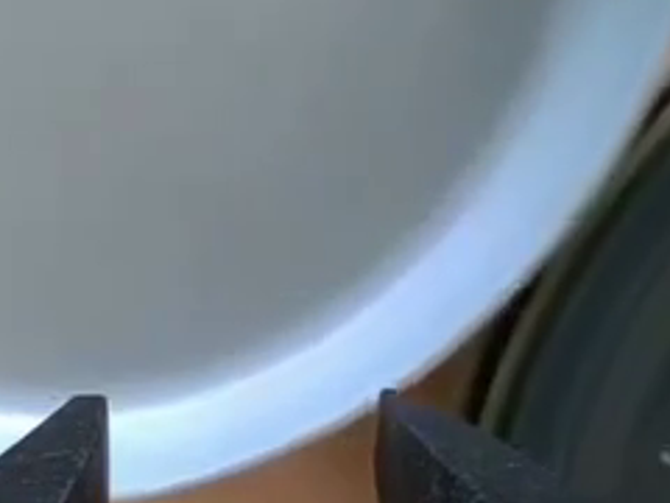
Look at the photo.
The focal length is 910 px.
How far off is pixel x=96, y=434 from whoever took this picture?
~8.9 centimetres
Report the depth value at pixel x=96, y=417.
~9.2 centimetres
In terms of distance to the camera, which is greater: pixel x=350, y=479 or pixel x=503, y=454?
pixel x=350, y=479
Is pixel x=492, y=468 nearer than 5 centimetres to the camera or not? (Y/N)
N
Not the pixel distance, the real one: how far is pixel x=96, y=434 from pixel x=492, y=468?
~3.8 centimetres
